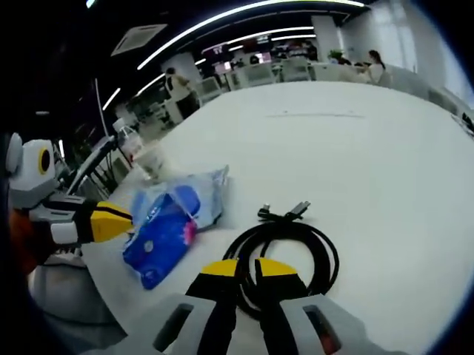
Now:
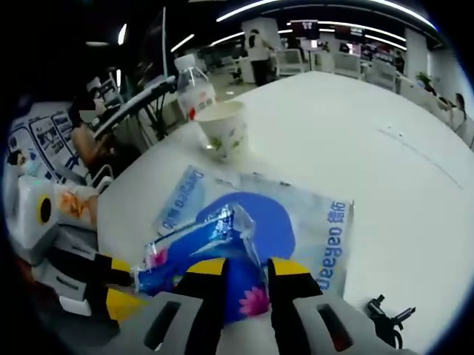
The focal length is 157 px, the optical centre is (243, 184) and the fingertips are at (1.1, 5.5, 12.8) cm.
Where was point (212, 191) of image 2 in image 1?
[153, 197]
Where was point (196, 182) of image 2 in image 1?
[143, 197]
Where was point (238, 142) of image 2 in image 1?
[161, 163]
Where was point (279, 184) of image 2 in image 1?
[187, 176]
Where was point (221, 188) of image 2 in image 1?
[157, 193]
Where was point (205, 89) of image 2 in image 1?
[135, 139]
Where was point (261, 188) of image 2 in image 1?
[178, 183]
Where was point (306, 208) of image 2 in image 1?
[202, 181]
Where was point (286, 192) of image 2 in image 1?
[192, 178]
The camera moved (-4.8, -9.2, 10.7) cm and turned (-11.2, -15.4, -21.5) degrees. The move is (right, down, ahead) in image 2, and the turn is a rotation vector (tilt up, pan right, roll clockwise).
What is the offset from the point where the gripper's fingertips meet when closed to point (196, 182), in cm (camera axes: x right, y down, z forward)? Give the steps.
Match in image 1: (143, 197)
Lens distortion: too large to triangulate
Depth ≈ 20.6 cm
Right of the camera ≈ -6.4 cm
Down from the camera ≈ -0.3 cm
Offset = (right, down, depth) - fingertips = (-6.4, -0.3, 20.6) - (1.1, 5.5, 12.8) = (-7.5, -5.8, 7.8) cm
Between the fingers? no
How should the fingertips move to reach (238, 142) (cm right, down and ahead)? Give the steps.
Match in image 1: (161, 163)
Lens distortion: too large to triangulate
Depth ≈ 21.4 cm
Right of the camera ≈ -0.8 cm
Down from the camera ≈ -5.9 cm
Offset = (right, down, depth) - fingertips = (-0.8, -5.9, 21.4) - (1.1, 5.5, 12.8) = (-1.9, -11.4, 8.6) cm
Between the fingers? no
